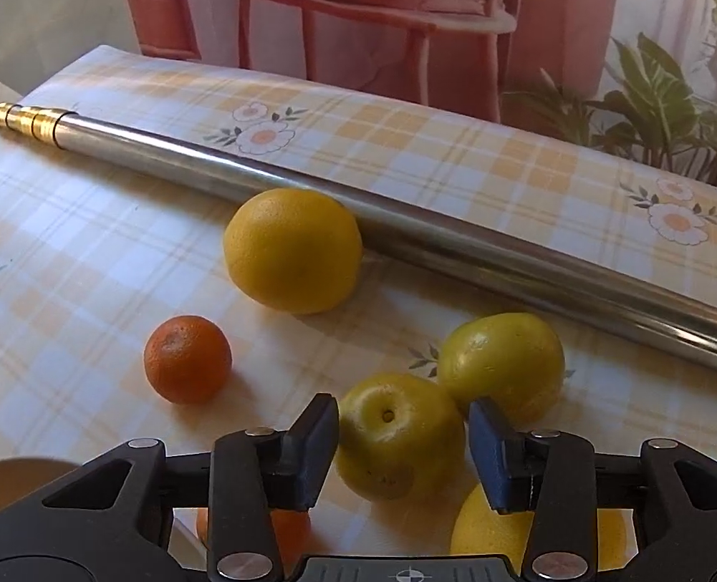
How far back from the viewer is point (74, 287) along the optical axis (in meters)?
0.274

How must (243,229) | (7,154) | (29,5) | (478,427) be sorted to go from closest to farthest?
(478,427), (243,229), (7,154), (29,5)

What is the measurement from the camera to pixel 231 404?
0.223 metres

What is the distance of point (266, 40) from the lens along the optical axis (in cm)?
76.8

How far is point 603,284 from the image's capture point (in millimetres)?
214

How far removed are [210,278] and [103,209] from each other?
11.0cm

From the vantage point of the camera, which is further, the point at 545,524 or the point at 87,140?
the point at 87,140

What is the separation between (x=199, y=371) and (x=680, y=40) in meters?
0.550

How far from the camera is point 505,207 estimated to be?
11.35 inches

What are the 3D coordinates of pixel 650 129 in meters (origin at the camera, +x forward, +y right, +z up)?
(0.537, 0.336, 0.189)

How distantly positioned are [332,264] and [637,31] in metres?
0.476

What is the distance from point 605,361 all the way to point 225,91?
0.342m

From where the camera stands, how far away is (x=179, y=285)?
26.8cm

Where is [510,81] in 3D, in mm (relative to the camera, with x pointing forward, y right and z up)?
(610, 184, 260)

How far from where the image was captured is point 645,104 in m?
0.522

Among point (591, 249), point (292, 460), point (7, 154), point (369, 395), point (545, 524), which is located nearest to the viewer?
point (545, 524)

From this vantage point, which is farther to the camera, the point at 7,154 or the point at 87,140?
the point at 7,154

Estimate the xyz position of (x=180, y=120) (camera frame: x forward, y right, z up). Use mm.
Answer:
(377, -136, 127)

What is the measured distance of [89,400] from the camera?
0.228 metres

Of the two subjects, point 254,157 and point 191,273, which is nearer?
point 191,273

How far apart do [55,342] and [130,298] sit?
4.9cm

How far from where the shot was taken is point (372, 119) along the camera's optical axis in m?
0.359

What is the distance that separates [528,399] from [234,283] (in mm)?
137
